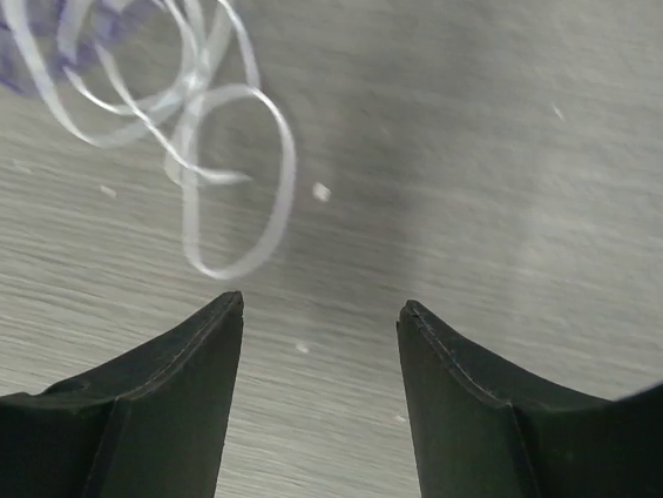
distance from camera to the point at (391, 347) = 7 in
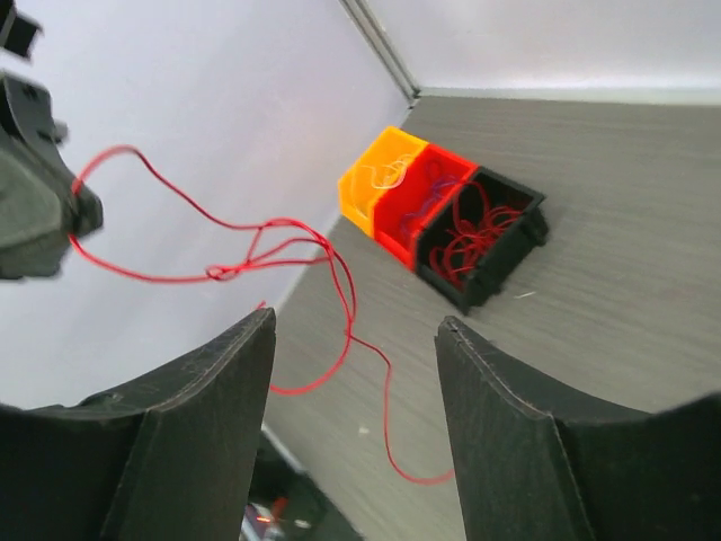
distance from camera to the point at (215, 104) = 29 in
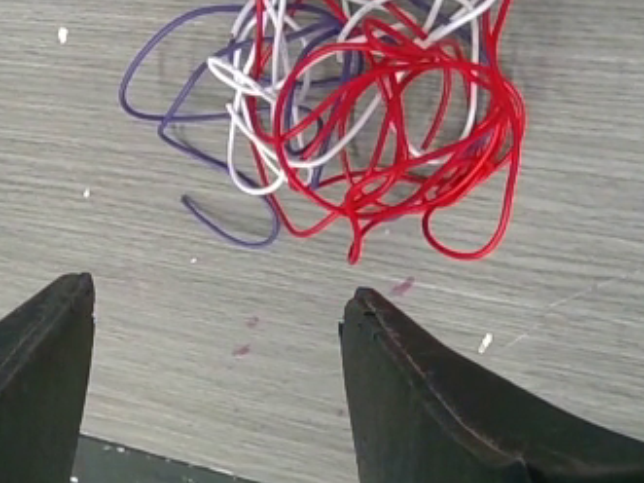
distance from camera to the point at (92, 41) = 10 in
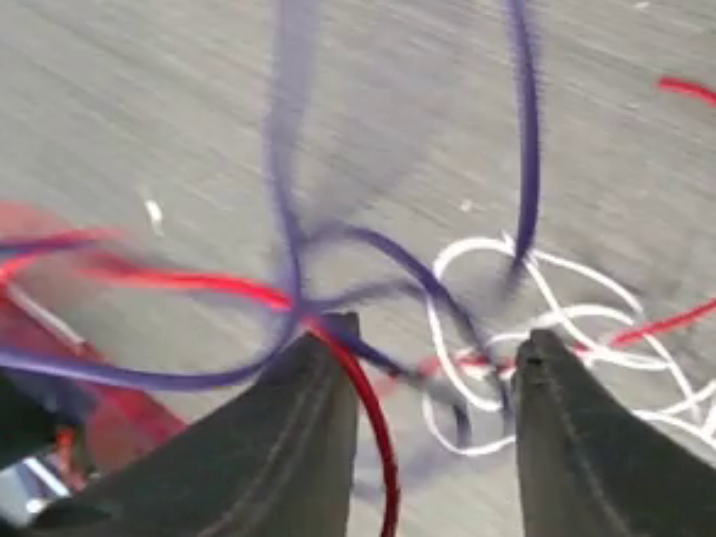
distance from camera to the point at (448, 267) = 12 in
